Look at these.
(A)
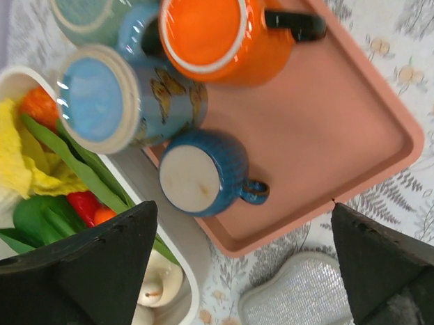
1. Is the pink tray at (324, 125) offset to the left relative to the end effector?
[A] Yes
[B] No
[B] No
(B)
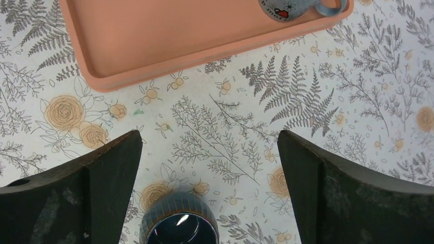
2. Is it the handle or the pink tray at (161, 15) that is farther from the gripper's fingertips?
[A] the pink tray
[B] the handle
[B] the handle
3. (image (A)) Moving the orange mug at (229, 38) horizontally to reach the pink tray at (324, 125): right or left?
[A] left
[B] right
[B] right
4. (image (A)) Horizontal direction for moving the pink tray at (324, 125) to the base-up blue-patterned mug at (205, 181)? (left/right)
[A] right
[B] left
[B] left
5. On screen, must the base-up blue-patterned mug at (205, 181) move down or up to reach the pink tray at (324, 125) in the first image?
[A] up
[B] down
[A] up
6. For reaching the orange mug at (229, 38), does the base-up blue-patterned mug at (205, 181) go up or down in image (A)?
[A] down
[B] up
[B] up
